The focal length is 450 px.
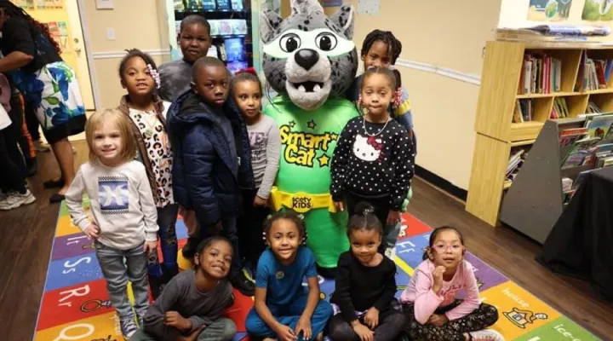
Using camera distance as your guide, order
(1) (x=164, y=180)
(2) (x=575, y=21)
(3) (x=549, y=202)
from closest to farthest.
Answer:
(1) (x=164, y=180), (3) (x=549, y=202), (2) (x=575, y=21)

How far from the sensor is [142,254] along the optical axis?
1850 millimetres

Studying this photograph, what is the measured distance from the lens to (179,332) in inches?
70.7

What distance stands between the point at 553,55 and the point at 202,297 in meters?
2.73

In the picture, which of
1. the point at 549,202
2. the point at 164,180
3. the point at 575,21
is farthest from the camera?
the point at 575,21

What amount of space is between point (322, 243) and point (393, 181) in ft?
1.79

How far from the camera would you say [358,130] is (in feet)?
6.63

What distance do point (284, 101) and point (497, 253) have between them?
160cm

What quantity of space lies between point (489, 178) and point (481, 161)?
0.43ft

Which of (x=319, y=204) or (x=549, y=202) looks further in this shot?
(x=549, y=202)

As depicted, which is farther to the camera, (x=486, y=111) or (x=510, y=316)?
(x=486, y=111)

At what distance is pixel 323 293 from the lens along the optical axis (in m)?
2.21

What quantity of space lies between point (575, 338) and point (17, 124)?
394cm

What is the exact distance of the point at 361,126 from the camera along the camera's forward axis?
2020 millimetres

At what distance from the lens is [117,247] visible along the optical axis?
1.77 metres

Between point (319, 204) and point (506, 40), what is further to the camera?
point (506, 40)

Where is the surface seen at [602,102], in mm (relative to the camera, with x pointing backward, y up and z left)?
(-3354, 510, -2229)

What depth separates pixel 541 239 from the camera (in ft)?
9.04

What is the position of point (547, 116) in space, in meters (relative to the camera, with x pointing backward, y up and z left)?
(-3.01, 0.37, -1.63)

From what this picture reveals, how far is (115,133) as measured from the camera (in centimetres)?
168

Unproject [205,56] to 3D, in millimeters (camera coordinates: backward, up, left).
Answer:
(-2094, 535, 475)

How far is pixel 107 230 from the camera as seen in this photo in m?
1.73

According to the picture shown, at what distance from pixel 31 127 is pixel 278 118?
3.06m
